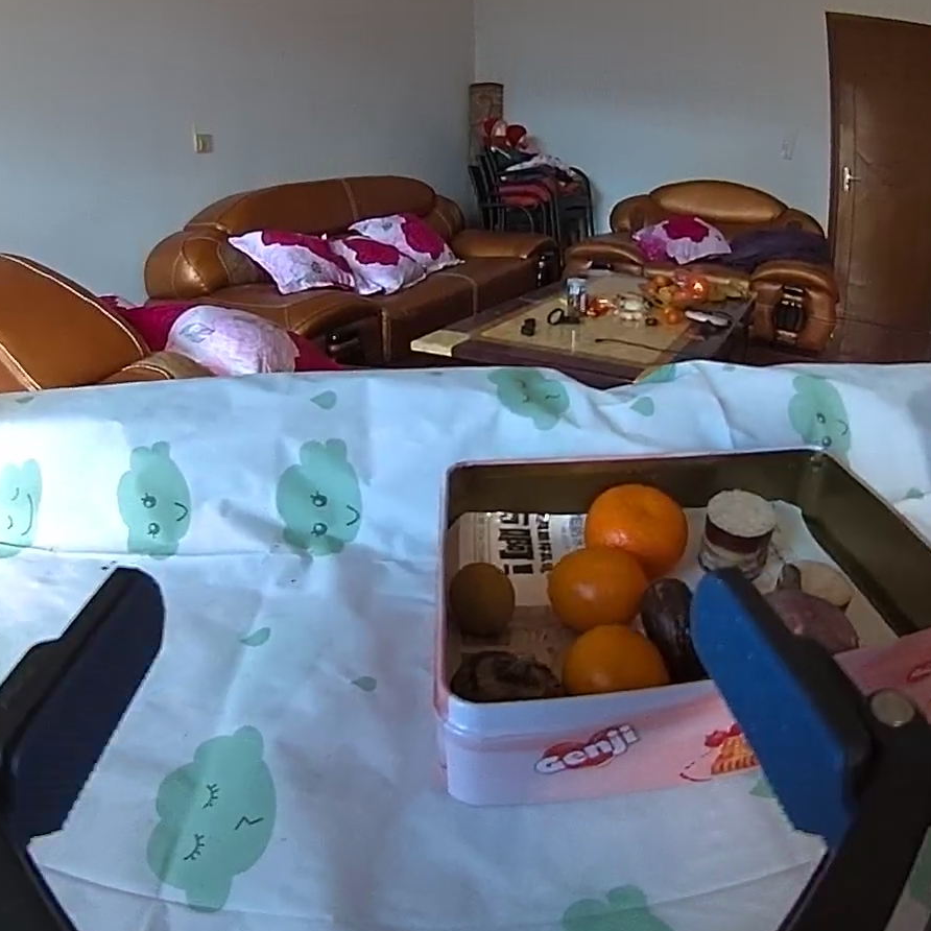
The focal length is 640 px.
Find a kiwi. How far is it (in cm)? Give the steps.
Location: (483, 599)
Edge pixels: (447, 600), (515, 600)
Span in the image = 515 - 447 = 68 px
Actual span ~ 2.7 cm
Distance = focal length * actual span / span in the image = 640 * 2.7 / 68 = 25.4 cm
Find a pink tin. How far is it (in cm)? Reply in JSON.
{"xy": [664, 754], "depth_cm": 15.9}
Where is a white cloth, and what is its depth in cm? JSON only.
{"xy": [236, 618], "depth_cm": 25.8}
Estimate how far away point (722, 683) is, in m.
0.088
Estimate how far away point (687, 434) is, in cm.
31.6
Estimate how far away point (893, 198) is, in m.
3.219
